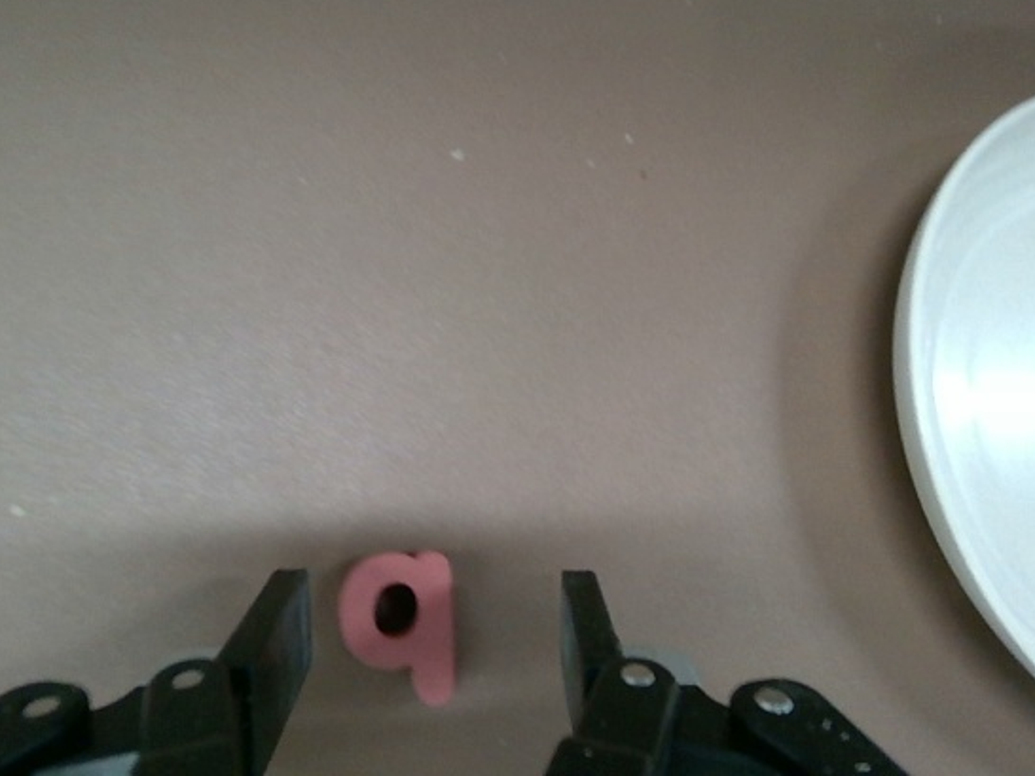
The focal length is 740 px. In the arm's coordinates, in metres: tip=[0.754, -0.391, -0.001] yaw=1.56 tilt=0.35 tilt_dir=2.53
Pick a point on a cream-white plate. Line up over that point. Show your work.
Cream-white plate: pixel (990, 291)
Where the gripper would land: (431, 604)
Error right in the picture ≈ 0.173 m
Error up in the picture ≈ 0.081 m
Picture right, in the arm's axes = (cos(yaw), sin(yaw)) = (cos(1.56), sin(1.56)) = (0.011, 1.000)
Picture up, in the arm's axes = (-sin(yaw), cos(yaw)) = (-1.000, 0.011)
Move = error right × picture right + error up × picture up = 0.173 × (0.011, 1.000) + 0.081 × (-1.000, 0.011) = (-0.079, 0.174) m
Goal = tip + move = (0.754, -0.391) + (-0.079, 0.174) = (0.675, -0.217) m
Distance to move = √((-0.079)² + 0.174²) = 0.191 m
Lined up already (within 0.02 m)? 0.191 ≥ 0.02, so no
